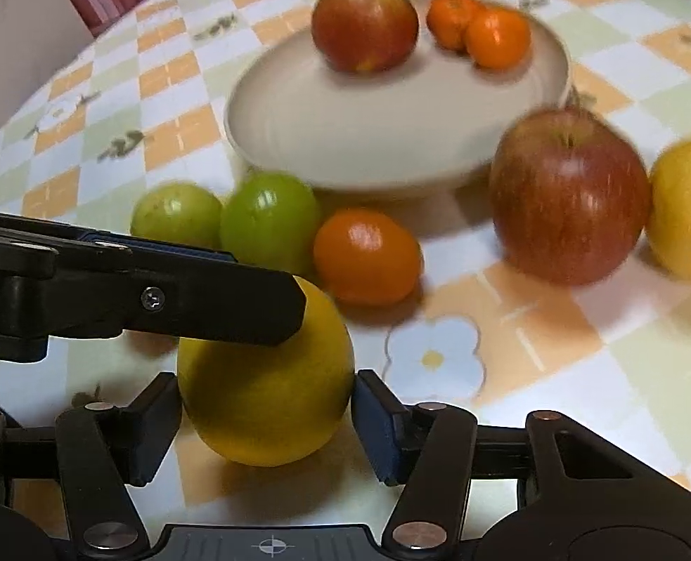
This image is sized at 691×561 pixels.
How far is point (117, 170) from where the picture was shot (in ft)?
1.107

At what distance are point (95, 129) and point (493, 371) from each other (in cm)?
36.4

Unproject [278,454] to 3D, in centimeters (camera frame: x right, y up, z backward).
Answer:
(-1.7, -4.7, -13.5)

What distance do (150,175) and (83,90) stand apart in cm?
22.2

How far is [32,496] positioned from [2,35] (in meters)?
1.219

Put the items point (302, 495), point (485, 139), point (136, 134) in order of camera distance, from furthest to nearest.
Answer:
1. point (136, 134)
2. point (485, 139)
3. point (302, 495)

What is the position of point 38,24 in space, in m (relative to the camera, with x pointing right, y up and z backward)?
(-0.703, 0.606, -0.970)

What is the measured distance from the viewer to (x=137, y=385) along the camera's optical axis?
8.81 inches

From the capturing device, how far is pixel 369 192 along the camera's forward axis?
0.223 meters

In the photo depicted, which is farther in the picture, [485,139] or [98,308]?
[485,139]

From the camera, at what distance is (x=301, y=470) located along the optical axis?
18.3 centimetres

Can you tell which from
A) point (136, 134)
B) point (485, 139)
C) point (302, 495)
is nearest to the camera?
point (302, 495)

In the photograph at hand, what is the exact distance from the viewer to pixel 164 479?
0.632 ft

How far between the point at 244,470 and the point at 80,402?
0.316ft

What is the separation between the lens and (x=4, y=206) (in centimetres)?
35.8

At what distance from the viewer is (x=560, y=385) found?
177mm

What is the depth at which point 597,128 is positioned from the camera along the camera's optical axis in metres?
0.168

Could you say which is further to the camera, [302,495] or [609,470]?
[302,495]

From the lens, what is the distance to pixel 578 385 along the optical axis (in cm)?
17.5

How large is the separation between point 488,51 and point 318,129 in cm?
11.1

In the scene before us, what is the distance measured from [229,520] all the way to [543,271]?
0.145 m

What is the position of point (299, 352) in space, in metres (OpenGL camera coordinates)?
(-0.011, -0.018, -0.128)

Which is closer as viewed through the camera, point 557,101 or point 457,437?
point 457,437
